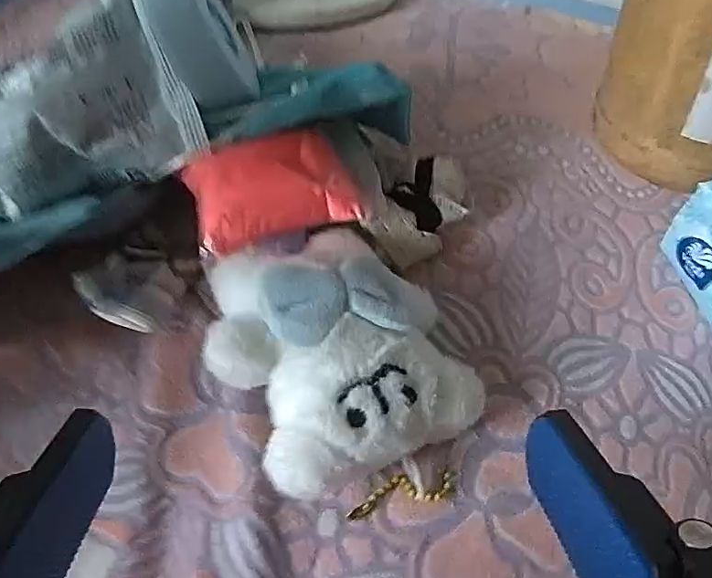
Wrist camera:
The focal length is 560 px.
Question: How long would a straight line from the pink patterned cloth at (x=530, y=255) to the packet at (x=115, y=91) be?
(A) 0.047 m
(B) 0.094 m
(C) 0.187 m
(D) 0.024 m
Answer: C

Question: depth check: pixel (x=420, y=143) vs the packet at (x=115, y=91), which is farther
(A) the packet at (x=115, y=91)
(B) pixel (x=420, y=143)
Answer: B

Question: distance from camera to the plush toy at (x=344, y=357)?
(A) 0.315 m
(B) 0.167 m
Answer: B

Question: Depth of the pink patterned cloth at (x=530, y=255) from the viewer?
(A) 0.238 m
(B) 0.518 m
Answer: A

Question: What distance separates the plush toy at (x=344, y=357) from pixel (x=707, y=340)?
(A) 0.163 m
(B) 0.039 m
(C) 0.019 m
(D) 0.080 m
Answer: A

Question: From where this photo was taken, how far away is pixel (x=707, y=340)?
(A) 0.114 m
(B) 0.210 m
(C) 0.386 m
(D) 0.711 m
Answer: B

